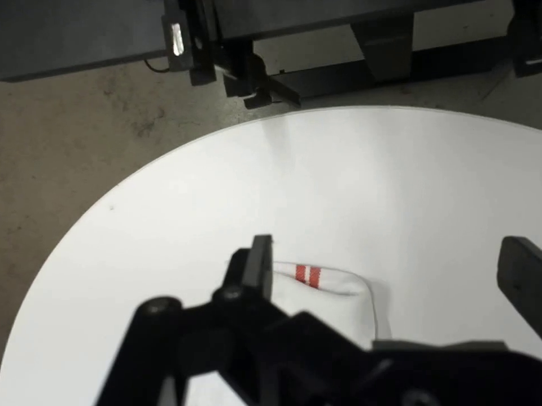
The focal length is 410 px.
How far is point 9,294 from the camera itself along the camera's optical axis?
1606mm

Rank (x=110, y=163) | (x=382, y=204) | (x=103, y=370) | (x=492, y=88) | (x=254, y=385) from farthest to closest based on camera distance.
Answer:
(x=110, y=163) → (x=492, y=88) → (x=103, y=370) → (x=382, y=204) → (x=254, y=385)

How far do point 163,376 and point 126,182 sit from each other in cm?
39.9

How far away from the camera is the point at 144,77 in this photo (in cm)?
129.5

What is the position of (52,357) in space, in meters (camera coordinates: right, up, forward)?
(-0.268, -0.191, 0.537)

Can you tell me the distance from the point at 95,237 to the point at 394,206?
330mm

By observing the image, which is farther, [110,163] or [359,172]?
[110,163]

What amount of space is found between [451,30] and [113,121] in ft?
3.336

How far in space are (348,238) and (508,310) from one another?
0.154 meters

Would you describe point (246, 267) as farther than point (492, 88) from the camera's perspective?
No

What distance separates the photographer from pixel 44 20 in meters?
0.355

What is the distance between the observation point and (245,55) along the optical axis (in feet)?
1.040

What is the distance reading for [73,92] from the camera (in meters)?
1.386

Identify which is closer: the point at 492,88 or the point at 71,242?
the point at 71,242

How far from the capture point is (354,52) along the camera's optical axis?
104.3 cm

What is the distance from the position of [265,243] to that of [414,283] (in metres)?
0.269

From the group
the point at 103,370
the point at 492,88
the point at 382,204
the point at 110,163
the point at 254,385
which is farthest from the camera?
the point at 110,163

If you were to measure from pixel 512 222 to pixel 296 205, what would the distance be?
19.2 centimetres

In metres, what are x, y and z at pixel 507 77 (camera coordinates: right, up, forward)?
(0.564, 0.301, 0.947)

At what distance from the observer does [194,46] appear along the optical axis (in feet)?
0.874

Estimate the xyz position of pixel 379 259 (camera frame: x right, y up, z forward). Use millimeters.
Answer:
(102, -53, 380)

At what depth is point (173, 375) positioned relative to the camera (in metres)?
0.088

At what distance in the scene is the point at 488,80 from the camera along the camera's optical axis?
961mm
